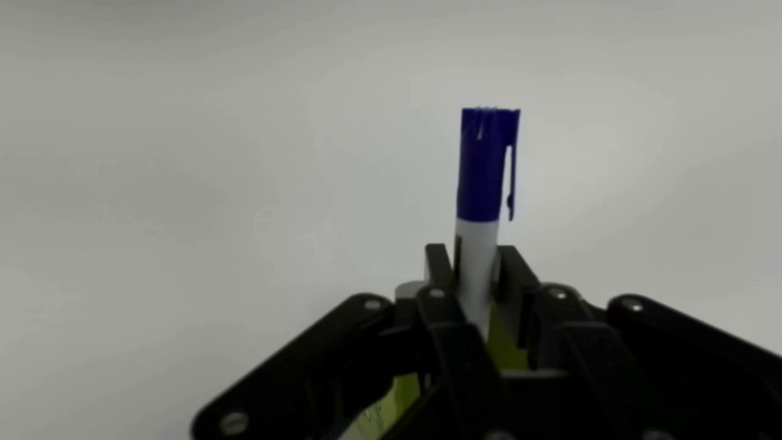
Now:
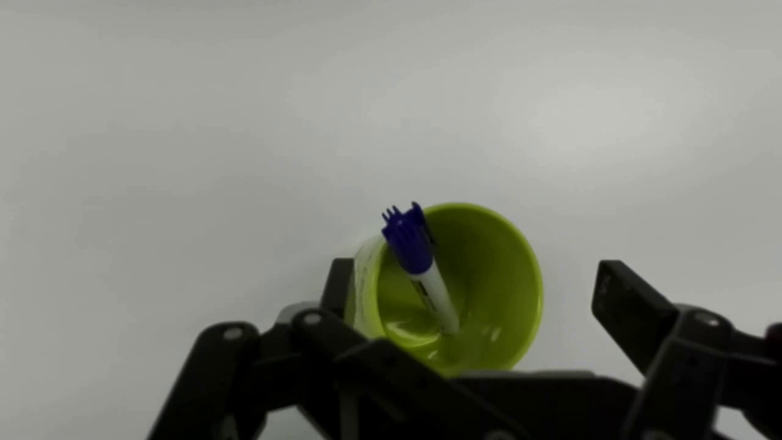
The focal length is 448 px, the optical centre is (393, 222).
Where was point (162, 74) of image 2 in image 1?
[123, 155]
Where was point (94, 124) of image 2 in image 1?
[40, 217]
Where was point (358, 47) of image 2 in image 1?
[340, 115]
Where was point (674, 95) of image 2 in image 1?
[655, 146]
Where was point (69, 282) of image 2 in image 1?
[1, 417]
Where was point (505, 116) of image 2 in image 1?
hidden
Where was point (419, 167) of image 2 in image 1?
[416, 237]
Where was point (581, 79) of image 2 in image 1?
[567, 135]
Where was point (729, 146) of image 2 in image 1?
[715, 192]
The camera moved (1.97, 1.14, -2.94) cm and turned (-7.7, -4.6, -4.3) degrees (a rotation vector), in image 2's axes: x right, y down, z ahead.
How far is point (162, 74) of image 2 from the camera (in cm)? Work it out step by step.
In image 1: (123, 155)
Lens distortion: small
With the camera's turn undone = (123, 155) rotated by (7.7, 4.6, 4.3) degrees = (170, 77)
Shift in x = 170 − 162 = 8 px, too small to triangulate
Estimated depth ≈ 27.6 cm
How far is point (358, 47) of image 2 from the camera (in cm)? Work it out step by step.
In image 1: (340, 115)
Lens distortion: small
With the camera's turn undone = (340, 115) rotated by (7.7, 4.6, 4.3) degrees = (386, 47)
Shift in x = 386 − 358 = 28 px
Pixels from centre = 386 − 393 = -7 px
Depth = (focal length × move right − pixels from centre × move ahead) / shift = (448 × 1.97 − (-7) × (-2.94)) / 28 = (882.56 − 20.58) / 28 = 861.98 / 28 = 30.8 cm
